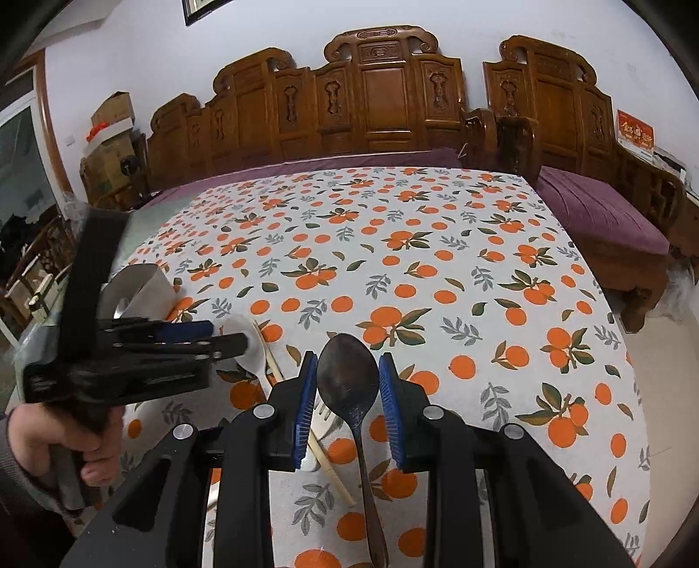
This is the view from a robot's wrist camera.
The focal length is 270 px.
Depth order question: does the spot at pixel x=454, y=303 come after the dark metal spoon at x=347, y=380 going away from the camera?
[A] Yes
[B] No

[A]

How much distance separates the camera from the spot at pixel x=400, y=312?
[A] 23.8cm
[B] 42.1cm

[A]

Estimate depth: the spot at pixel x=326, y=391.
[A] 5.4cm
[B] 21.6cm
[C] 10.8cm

[C]

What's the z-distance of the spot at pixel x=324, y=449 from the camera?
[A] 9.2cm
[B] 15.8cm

[B]

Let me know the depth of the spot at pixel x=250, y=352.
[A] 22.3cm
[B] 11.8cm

[A]

